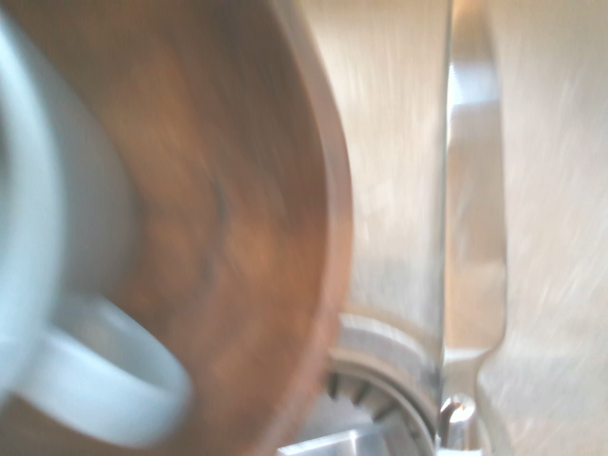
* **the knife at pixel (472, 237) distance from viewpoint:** 0.19 metres
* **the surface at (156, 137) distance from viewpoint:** 0.17 metres
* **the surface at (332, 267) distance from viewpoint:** 0.13 metres
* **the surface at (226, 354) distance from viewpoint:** 0.17 metres
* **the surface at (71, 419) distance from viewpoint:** 0.10 metres
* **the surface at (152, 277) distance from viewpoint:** 0.18 metres
